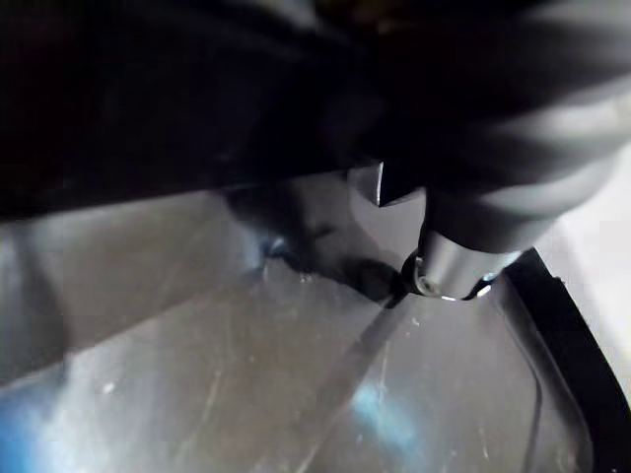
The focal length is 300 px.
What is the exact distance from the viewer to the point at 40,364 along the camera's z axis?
0.09 metres

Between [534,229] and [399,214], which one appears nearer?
[534,229]

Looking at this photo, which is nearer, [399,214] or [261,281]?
[261,281]

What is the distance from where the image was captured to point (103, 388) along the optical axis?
0.10 m

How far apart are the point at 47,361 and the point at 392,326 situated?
4.89 inches

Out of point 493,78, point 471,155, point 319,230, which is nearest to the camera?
point 471,155

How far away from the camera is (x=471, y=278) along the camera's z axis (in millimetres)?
102

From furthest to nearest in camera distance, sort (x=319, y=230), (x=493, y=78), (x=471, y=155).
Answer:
(x=319, y=230) > (x=493, y=78) > (x=471, y=155)

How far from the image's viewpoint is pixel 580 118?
0.199 feet

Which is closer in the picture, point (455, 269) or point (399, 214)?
point (455, 269)

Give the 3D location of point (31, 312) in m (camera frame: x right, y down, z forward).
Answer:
(-0.092, 0.022, 0.093)

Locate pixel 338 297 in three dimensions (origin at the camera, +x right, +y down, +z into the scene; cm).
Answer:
(0.6, 2.2, 12.6)

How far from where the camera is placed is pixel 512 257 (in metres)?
0.10

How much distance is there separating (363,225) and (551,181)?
0.253 ft

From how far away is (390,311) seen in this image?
0.14m

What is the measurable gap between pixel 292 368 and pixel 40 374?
8.4cm

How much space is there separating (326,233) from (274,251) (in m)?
0.03

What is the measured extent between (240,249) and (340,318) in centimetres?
4.9

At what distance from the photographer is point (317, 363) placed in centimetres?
12.4

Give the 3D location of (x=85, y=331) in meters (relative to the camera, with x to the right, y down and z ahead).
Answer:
(-0.080, 0.029, 0.100)

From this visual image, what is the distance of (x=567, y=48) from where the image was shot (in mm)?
87

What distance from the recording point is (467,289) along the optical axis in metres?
0.11

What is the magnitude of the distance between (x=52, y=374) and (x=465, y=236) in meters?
0.13
